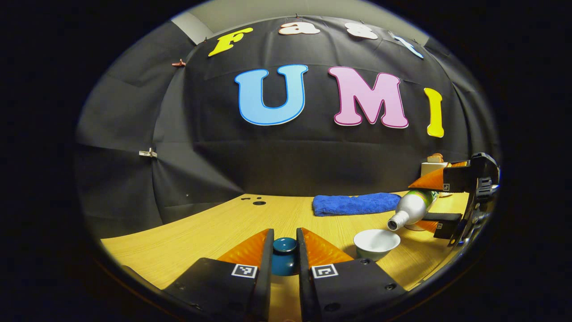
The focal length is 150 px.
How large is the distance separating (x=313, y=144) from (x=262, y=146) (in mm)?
218

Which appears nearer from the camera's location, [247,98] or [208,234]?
[208,234]

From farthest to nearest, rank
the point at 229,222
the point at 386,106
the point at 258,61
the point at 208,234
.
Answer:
1. the point at 258,61
2. the point at 386,106
3. the point at 229,222
4. the point at 208,234

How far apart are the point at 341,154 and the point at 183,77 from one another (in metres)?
0.961

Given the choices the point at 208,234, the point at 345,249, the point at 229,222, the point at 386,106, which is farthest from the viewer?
the point at 386,106

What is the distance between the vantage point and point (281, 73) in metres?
0.514

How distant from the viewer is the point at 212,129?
23.67 inches

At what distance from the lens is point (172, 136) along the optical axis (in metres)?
0.494

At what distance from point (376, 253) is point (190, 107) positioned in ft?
2.948

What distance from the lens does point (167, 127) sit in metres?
0.467

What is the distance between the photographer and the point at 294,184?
2.100 ft

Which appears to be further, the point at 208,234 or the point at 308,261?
the point at 208,234

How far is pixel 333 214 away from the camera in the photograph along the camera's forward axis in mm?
421

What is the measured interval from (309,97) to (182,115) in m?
0.625

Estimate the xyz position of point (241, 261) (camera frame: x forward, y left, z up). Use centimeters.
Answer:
(7.4, 3.2, -7.9)

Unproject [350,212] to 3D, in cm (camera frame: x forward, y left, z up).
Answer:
(41.0, -21.2, -18.8)

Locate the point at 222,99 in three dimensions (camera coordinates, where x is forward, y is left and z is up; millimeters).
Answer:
(560, 302, 342)

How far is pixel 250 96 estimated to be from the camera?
54.5 centimetres

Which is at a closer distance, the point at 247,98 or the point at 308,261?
the point at 308,261

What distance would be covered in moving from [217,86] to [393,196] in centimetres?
97.3

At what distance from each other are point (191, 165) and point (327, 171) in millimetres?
637

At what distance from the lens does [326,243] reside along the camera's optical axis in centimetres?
10.3

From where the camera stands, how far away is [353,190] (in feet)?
1.936
